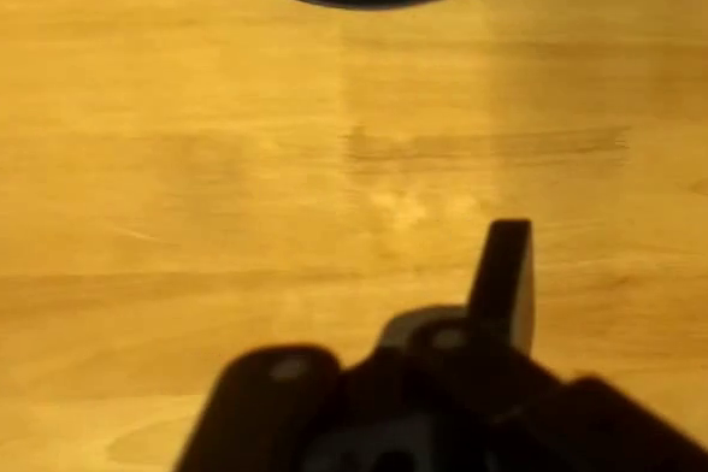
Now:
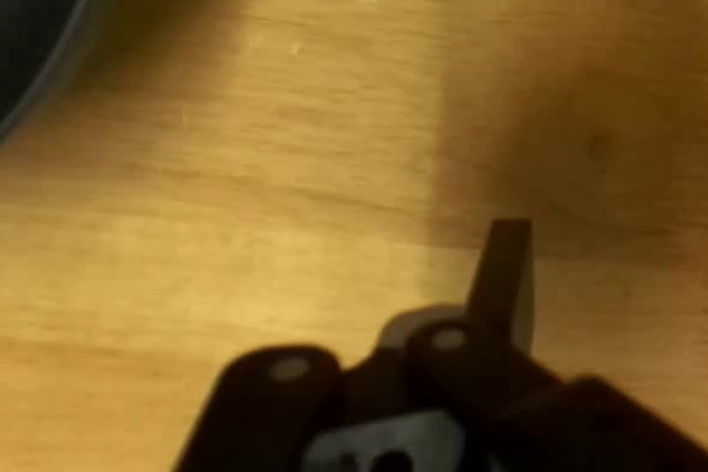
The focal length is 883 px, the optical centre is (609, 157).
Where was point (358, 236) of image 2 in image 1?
out of view
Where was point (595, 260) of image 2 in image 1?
out of view
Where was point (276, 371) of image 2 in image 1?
on the gripper
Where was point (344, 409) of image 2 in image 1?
on the gripper
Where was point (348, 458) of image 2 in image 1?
on the gripper
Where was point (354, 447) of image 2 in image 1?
on the gripper
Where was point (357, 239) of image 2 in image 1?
out of view
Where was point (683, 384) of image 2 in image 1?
out of view
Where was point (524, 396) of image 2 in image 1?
on the gripper
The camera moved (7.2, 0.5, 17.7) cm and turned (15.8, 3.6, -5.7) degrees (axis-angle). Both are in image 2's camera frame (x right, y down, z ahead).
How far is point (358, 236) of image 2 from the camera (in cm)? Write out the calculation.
Match in image 1: out of view, so can't triangulate
Depth ≈ 23.8 cm
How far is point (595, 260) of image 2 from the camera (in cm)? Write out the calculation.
Match in image 1: out of view, so can't triangulate
Depth ≈ 24.7 cm
